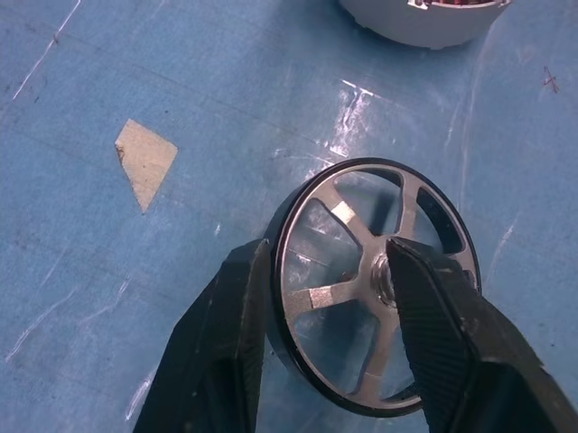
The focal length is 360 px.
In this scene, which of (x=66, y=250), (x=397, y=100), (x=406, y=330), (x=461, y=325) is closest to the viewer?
(x=461, y=325)

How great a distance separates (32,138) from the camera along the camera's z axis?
0.447ft

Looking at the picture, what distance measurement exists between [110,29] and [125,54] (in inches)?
0.55

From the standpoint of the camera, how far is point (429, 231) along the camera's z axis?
140 millimetres

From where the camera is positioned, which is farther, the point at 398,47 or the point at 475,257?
the point at 398,47

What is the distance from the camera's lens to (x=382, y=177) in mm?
139

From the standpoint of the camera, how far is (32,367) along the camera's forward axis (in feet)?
0.40

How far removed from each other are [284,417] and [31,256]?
0.359 feet

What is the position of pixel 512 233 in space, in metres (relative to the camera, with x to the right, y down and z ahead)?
(0.091, 0.006, 0.145)

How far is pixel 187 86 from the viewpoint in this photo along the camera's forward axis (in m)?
0.14

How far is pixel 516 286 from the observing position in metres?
0.14

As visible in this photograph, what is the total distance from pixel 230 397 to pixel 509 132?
0.16 m

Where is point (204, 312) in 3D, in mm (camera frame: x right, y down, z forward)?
(-18, 19, 71)

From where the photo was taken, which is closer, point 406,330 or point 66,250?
point 406,330

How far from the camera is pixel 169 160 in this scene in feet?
0.45

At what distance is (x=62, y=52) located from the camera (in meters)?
0.14

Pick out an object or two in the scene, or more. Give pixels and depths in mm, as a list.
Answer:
- rotor (411, 193): 132 mm

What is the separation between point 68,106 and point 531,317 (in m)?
0.20
